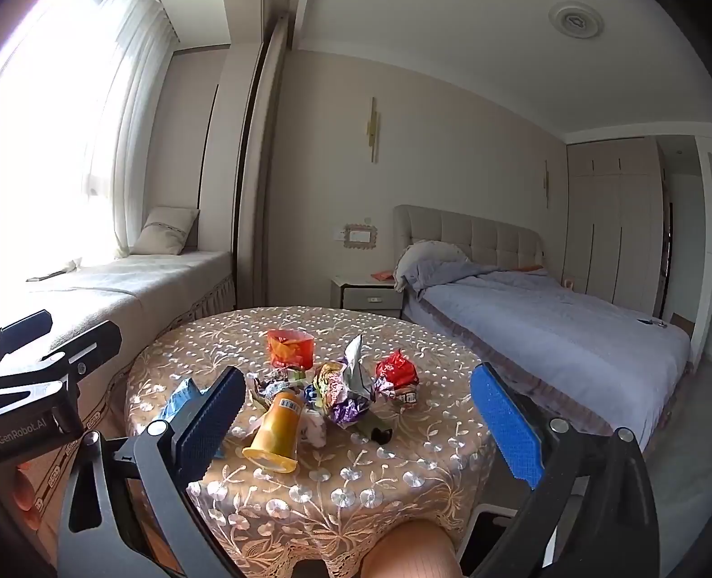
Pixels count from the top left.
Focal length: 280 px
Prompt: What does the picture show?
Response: A gripper faces a round table with a patterned cloth, holding a yellow cup and crumpled wrappers, in a bedroom with a bed and a bright window.

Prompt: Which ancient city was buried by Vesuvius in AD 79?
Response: Pompeii

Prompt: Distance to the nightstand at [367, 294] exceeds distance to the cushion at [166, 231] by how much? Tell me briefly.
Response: Around 570 millimeters deeper.

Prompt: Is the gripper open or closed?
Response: Open

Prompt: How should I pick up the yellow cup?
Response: Gently around its sides, without squeezing hard

